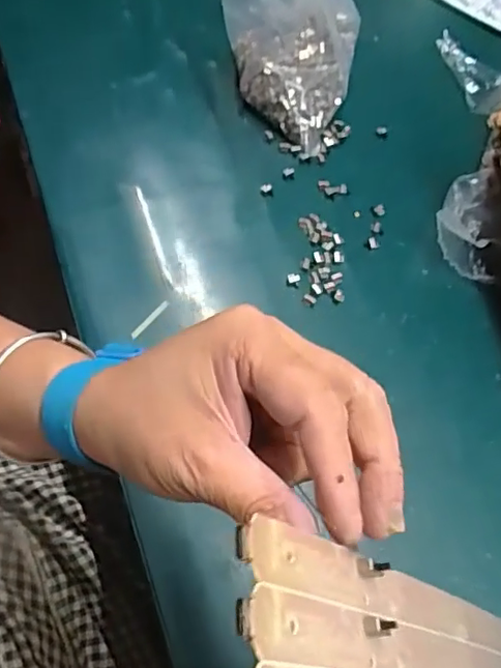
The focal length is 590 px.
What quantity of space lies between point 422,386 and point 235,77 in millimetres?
345

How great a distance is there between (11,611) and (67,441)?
0.569 feet

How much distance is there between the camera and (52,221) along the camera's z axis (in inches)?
17.39

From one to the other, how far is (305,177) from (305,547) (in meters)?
0.406

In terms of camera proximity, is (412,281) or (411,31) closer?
(412,281)

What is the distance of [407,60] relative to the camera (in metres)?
0.627

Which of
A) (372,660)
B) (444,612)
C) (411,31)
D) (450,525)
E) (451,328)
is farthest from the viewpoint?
(411,31)

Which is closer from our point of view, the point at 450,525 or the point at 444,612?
the point at 444,612

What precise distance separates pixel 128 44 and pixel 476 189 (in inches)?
14.01

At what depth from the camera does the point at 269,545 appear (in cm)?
14.8

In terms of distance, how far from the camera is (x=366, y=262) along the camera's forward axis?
18.80 inches

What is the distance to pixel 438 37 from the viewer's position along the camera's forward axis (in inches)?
25.61

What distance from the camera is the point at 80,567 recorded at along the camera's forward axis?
40.5 centimetres

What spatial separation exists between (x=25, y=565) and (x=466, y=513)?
285 mm

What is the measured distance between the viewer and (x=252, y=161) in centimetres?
51.9

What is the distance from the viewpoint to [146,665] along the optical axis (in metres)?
0.410

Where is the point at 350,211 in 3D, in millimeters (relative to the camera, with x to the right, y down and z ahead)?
(81, -99, 503)

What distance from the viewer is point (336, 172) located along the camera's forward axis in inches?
20.63

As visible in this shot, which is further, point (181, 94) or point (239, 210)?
point (181, 94)

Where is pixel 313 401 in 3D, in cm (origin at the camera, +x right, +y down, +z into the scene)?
(2.0, 2.2, 18.9)

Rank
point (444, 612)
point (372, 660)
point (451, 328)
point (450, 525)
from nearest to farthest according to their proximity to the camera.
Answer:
point (372, 660) < point (444, 612) < point (450, 525) < point (451, 328)

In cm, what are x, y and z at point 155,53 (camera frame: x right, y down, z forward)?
(-9.2, -26.9, 58.2)

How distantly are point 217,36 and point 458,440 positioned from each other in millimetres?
432
